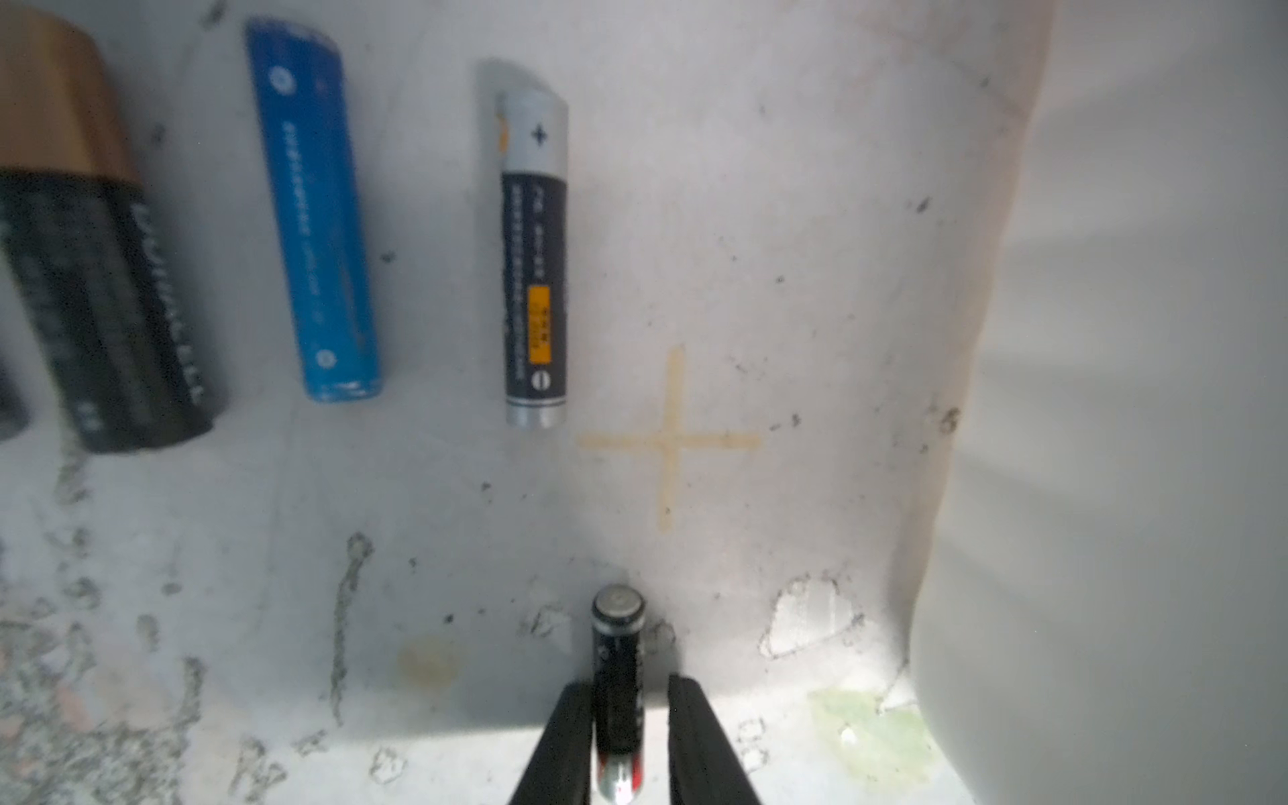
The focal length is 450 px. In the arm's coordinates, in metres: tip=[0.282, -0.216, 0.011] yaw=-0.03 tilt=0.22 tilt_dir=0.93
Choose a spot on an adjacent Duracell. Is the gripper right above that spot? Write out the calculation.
Adjacent Duracell: pixel (100, 342)
Spot straight below the gripper: (633, 676)
Offset right in the picture ≈ -0.069 m
Offset up in the picture ≈ 0.068 m
Picture right, in the arm's axes = (cos(yaw), sin(yaw)) = (cos(-0.03), sin(-0.03)) = (1.000, -0.030)
Picture up, in the arm's axes = (-sin(yaw), cos(yaw)) = (0.030, 1.000)
Move = offset right · picture right + offset up · picture up = -0.069 · (1.000, -0.030) + 0.068 · (0.030, 1.000) = (-0.067, 0.070) m
New position = tip + move = (0.282, -0.216) + (-0.067, 0.070) = (0.215, -0.146) m
Length of the move = √((-0.067)² + 0.070²) = 0.097 m
Lined up (within 0.02 m)? 0.097 ≥ 0.02, so no
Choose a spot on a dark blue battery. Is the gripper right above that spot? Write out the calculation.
Dark blue battery: pixel (297, 74)
Spot straight below the gripper: (633, 676)
Offset right in the picture ≈ -0.041 m
Offset up in the picture ≈ 0.097 m
Picture right, in the arm's axes = (cos(yaw), sin(yaw)) = (cos(-0.03), sin(-0.03)) = (1.000, -0.030)
Picture up, in the arm's axes = (-sin(yaw), cos(yaw)) = (0.030, 1.000)
Move = offset right · picture right + offset up · picture up = -0.041 · (1.000, -0.030) + 0.097 · (0.030, 1.000) = (-0.038, 0.098) m
New position = tip + move = (0.282, -0.216) + (-0.038, 0.098) = (0.244, -0.118) m
Length of the move = √((-0.038)² + 0.098²) = 0.105 m
Lined up (within 0.02 m)? 0.105 ≥ 0.02, so no
